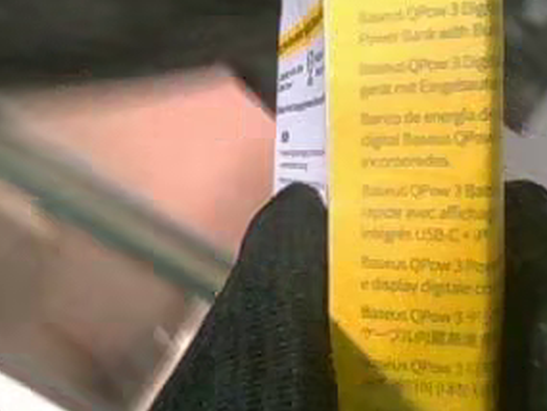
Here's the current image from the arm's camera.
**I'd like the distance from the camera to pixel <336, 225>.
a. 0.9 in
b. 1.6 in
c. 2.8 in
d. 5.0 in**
c.

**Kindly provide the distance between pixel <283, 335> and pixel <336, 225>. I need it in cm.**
1.1 cm

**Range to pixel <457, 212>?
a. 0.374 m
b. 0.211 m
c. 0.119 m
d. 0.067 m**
d.

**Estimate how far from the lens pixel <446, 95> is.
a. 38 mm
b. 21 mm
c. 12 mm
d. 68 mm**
d.

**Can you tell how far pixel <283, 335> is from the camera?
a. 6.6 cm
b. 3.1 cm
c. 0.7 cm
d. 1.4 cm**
a.

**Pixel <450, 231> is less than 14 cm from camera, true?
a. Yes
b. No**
a.

